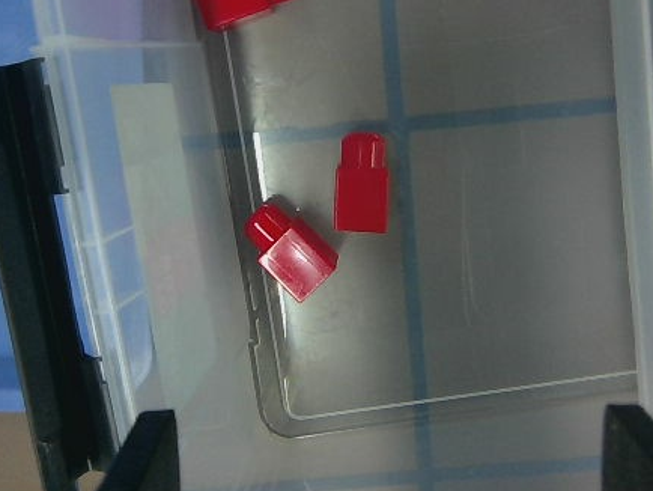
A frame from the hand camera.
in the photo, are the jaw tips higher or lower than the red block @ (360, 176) The jaw tips are lower in the photo.
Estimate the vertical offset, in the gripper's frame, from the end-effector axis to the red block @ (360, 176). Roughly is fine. Shift 3 centimeters up.
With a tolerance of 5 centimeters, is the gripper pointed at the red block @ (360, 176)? yes
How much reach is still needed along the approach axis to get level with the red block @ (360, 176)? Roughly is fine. Looks like 24 centimeters.
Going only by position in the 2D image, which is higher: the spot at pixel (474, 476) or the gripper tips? The gripper tips are higher in the 2D image.
